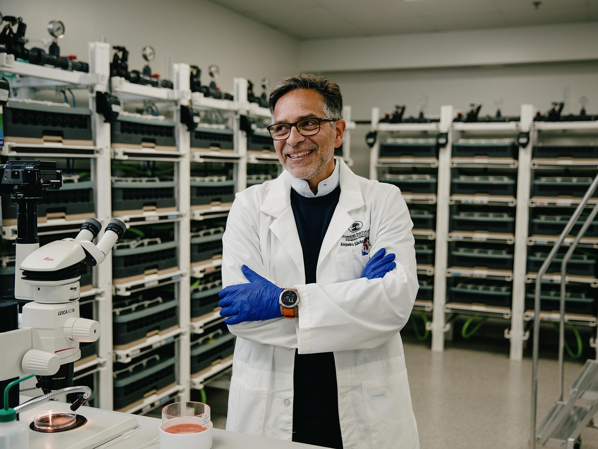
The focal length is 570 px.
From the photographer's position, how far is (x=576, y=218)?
3.16m

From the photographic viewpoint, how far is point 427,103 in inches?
262

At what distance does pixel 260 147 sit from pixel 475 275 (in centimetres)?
250

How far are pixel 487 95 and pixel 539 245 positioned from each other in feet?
6.14

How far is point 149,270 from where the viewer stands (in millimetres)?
3567

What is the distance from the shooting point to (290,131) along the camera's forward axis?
1.80 meters

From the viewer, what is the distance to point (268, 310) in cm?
169

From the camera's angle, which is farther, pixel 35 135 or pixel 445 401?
pixel 445 401

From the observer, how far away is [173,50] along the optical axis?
4.92 meters

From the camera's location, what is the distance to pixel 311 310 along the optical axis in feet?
5.54

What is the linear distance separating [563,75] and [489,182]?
5.53 feet

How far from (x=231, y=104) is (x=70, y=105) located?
1.11 metres

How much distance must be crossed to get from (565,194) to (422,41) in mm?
2369

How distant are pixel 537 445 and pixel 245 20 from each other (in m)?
4.70

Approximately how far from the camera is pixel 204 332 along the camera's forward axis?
4.35 metres

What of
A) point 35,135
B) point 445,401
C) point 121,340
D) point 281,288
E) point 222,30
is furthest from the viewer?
point 222,30

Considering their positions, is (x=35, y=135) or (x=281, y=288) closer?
(x=281, y=288)

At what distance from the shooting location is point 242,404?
182 centimetres

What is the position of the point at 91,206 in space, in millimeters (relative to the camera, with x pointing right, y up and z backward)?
(-1132, 99, -3106)

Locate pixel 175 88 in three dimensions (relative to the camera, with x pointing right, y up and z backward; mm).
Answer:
(-793, 876, -3658)

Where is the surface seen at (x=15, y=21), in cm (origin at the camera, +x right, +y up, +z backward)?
(-137, 99, -277)

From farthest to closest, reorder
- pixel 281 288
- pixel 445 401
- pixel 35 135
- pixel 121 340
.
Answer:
1. pixel 445 401
2. pixel 121 340
3. pixel 35 135
4. pixel 281 288
